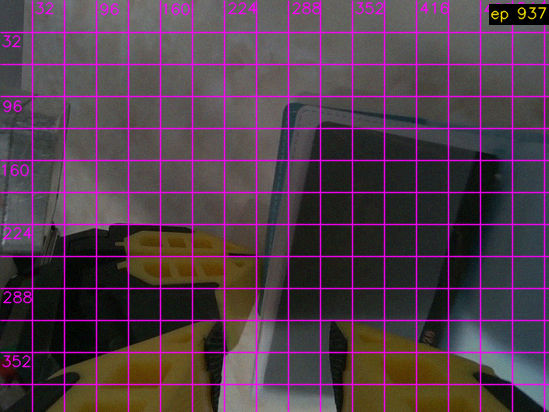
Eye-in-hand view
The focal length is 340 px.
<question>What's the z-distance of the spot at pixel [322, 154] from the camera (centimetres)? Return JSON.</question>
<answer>{"answer_cm": 10.0}</answer>
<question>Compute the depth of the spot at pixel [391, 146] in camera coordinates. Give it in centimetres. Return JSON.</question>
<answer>{"answer_cm": 9.6}</answer>
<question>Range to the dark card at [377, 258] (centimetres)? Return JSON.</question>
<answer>{"answer_cm": 10.4}</answer>
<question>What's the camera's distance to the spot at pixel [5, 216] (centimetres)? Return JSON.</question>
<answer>{"answer_cm": 9.6}</answer>
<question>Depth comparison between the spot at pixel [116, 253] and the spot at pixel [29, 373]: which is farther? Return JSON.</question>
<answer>{"answer": "spot at pixel [116, 253]"}</answer>
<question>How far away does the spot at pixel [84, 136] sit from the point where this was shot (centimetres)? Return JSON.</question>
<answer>{"answer_cm": 30.0}</answer>
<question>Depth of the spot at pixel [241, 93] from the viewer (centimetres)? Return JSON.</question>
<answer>{"answer_cm": 17.1}</answer>
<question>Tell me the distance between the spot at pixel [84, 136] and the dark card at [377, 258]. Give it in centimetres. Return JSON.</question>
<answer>{"answer_cm": 29.3}</answer>
